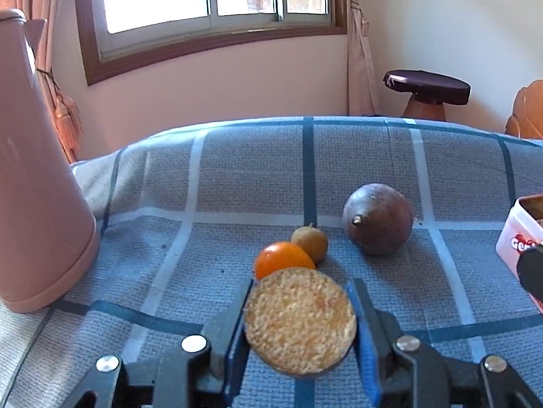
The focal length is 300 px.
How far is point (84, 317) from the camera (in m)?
0.167
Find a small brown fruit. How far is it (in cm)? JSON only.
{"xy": [310, 238], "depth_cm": 20.5}
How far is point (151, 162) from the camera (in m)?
0.266
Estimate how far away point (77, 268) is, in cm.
19.5
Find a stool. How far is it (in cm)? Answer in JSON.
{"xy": [432, 91], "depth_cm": 161.8}
